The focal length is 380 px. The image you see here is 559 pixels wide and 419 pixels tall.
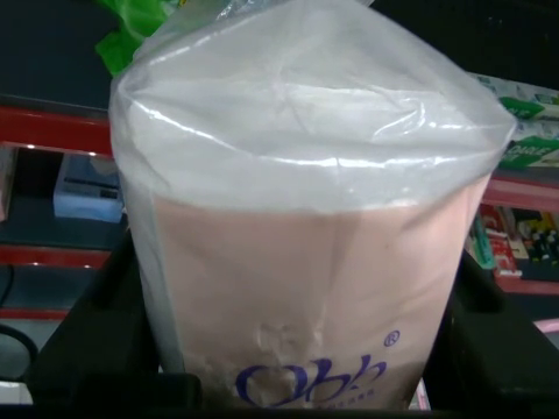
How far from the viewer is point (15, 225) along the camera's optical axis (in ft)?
2.140

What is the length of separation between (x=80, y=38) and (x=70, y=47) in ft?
0.048

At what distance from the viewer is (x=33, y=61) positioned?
0.336 m

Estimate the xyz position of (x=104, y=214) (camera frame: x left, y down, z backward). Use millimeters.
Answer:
(331, 10, -697)

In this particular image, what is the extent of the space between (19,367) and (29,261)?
18.69 inches

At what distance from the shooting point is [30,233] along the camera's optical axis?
658 millimetres

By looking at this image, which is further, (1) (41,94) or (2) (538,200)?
(2) (538,200)

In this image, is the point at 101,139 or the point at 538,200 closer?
the point at 101,139

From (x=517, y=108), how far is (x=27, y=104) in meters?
0.534

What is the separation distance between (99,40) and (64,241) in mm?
440

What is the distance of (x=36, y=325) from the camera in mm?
973

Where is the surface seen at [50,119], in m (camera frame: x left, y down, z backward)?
(0.208, -0.082, -0.332)

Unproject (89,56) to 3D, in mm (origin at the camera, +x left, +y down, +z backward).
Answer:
(185, -149, -357)

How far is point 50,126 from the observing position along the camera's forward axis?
335 mm

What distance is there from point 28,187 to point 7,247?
115mm

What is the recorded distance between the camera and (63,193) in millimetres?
666

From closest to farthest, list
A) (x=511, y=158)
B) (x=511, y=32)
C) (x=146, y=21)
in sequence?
1. (x=146, y=21)
2. (x=511, y=158)
3. (x=511, y=32)

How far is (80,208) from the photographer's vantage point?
0.682 m

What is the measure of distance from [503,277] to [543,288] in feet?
0.438

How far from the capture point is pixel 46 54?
0.343m

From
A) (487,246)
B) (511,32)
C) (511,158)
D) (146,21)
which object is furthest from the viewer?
(487,246)

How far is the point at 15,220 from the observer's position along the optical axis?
2.149 ft

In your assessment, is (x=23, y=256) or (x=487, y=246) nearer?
(x=23, y=256)
